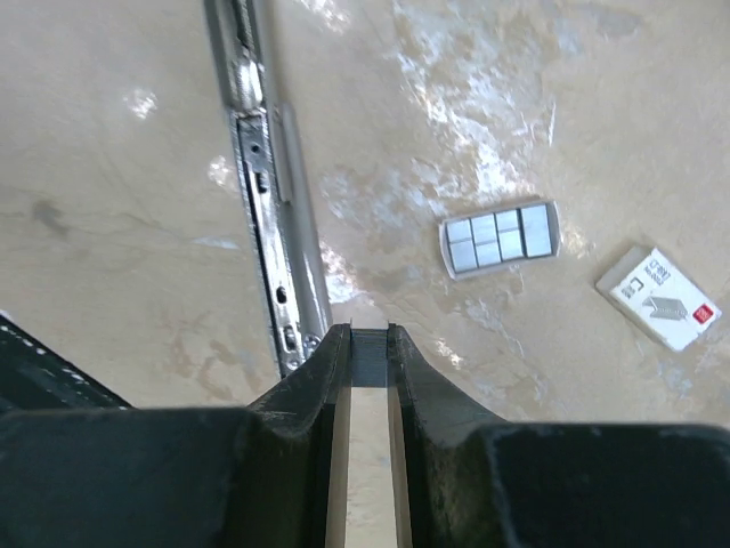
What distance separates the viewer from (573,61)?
0.215m

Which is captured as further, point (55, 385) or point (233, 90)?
point (55, 385)

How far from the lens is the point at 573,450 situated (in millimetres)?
32

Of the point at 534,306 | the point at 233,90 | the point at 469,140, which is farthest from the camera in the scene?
the point at 534,306

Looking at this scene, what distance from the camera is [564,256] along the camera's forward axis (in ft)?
0.790

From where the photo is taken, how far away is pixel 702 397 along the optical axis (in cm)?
26.2

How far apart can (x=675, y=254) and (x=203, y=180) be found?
0.255 m

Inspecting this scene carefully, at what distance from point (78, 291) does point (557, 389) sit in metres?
0.283

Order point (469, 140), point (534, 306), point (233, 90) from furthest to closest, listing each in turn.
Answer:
1. point (534, 306)
2. point (469, 140)
3. point (233, 90)

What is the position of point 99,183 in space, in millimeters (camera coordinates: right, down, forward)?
(-146, -52, 236)

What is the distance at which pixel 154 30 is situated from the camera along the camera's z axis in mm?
215

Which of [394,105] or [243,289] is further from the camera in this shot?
[243,289]

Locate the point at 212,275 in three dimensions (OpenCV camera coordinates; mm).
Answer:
(-90, -3, 249)

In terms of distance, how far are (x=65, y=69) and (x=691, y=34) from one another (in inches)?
11.99

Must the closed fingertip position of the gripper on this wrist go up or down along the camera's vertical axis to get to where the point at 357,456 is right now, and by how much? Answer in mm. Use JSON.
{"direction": "down", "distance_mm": 91}

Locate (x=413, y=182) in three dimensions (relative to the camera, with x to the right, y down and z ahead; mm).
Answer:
(20, -51, 232)

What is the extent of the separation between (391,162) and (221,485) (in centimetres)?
21.2

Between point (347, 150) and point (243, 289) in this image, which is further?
point (243, 289)

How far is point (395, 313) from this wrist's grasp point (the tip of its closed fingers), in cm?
10.4

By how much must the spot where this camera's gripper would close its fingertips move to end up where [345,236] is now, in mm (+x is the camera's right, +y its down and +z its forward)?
(-14, -42, 92)

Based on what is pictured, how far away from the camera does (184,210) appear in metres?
0.239

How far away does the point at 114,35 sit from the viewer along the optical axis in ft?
0.710

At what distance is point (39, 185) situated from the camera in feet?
0.778

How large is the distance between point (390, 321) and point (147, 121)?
165 mm

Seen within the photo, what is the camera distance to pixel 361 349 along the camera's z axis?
15.1 centimetres

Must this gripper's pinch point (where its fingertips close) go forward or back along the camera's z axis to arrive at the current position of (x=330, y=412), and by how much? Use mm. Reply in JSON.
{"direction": "back", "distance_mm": 72}
